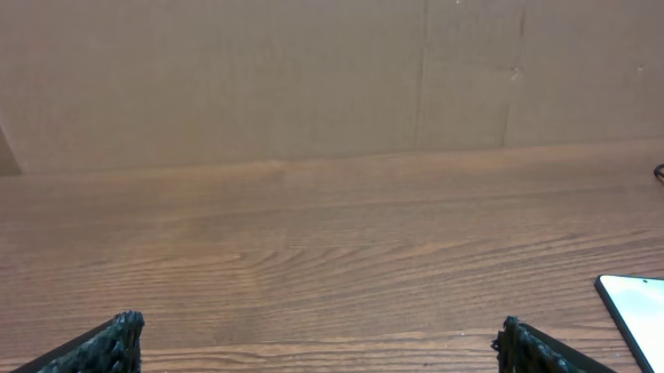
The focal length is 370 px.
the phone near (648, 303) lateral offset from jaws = Right: 0.263m
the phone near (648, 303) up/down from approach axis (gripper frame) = Down: 0.132m
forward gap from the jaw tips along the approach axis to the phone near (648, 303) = 0.165m
